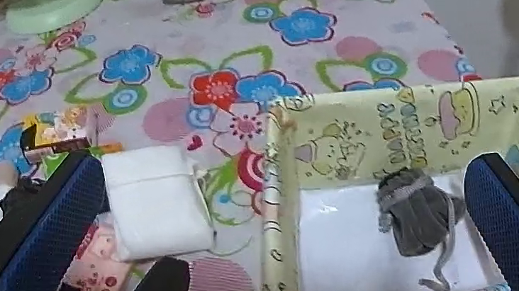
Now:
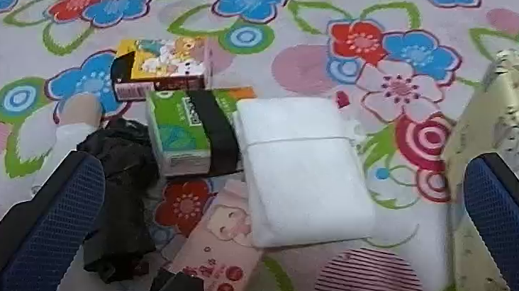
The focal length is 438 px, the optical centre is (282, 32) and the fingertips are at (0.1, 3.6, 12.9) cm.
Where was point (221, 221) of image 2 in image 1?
[101, 245]
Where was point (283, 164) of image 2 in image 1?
[134, 200]
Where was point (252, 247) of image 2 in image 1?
[121, 261]
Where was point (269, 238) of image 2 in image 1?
[127, 254]
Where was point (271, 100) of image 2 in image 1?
[128, 152]
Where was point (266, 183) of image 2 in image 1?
[121, 215]
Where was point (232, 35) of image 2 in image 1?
[114, 98]
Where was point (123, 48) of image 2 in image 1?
[28, 121]
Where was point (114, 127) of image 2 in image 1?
[24, 185]
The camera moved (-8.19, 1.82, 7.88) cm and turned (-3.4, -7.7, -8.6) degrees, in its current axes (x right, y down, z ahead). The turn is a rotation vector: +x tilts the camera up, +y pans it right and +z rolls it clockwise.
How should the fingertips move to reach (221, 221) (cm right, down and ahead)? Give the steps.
In image 1: (101, 245)
Lens distortion: too large to triangulate
Depth by eye ≈ 22.2 cm
Right of the camera ≈ -3.3 cm
Down from the camera ≈ 10.3 cm
Offset = (right, down, depth) − fingertips = (-3.3, 10.3, 22.2) − (0.1, 3.6, 12.9) = (-3.4, 6.7, 9.3) cm
If I closed now, would that point be between the fingertips? no
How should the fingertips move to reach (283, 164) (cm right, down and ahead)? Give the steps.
In image 1: (134, 200)
Lens distortion: too large to triangulate
Depth by eye ≈ 22.2 cm
Right of the camera ≈ 0.1 cm
Down from the camera ≈ 6.9 cm
Offset = (right, down, depth) − fingertips = (0.1, 6.9, 22.2) − (0.1, 3.6, 12.9) = (0.0, 3.3, 9.3) cm
If I closed now, would that point be between the fingertips? no
